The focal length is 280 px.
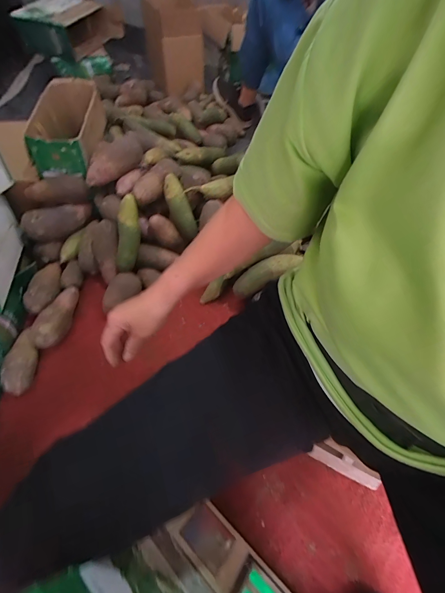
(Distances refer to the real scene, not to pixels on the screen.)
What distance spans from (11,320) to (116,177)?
448 millimetres

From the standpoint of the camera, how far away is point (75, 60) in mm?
1498

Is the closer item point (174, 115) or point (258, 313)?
point (258, 313)

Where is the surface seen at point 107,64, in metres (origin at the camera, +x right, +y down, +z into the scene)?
(-0.627, -1.267, 1.546)

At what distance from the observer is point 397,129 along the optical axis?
0.154 metres

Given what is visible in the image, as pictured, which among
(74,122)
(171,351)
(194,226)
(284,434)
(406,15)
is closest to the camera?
(406,15)

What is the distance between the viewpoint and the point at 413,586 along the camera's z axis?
46.5 centimetres

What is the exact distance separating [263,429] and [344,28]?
36.7 cm

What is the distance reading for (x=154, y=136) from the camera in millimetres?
1043

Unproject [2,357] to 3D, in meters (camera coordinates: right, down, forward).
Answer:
(-0.495, 0.137, 0.637)

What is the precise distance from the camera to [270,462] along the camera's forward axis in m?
0.328

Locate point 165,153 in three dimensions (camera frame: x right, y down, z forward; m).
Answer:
(-0.176, -0.443, 0.880)

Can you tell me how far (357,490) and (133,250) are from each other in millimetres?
724

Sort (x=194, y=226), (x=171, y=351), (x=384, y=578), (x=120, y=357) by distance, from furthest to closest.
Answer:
(x=194, y=226) → (x=171, y=351) → (x=384, y=578) → (x=120, y=357)

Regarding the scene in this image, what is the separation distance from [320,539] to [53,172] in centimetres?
105.5

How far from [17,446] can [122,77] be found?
75.49 inches

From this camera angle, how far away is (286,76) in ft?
0.751

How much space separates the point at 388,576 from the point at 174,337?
59.4 cm

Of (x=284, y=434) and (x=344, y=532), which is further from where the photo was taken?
(x=344, y=532)

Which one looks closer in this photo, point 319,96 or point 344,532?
point 319,96

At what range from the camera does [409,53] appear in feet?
0.498

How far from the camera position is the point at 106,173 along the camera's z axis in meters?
0.756

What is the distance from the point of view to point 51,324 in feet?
2.136
